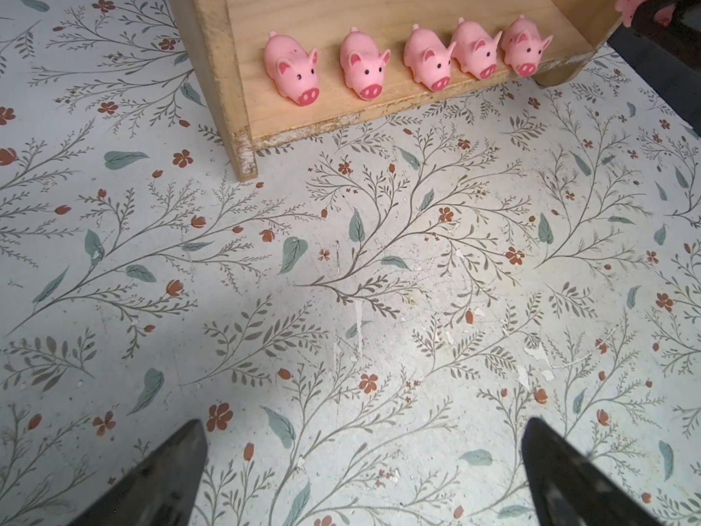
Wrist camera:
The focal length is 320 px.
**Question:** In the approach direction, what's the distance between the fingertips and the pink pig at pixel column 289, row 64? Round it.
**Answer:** 7 inches

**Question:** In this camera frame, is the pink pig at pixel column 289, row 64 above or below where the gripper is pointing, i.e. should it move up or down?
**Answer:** Up

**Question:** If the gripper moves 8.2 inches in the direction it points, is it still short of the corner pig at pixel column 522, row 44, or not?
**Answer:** Yes

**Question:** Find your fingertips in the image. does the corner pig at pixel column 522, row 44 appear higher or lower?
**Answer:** Higher

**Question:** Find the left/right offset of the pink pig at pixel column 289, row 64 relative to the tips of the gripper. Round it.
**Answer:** Left: 2 inches

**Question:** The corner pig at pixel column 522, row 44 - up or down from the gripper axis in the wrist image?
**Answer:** Up

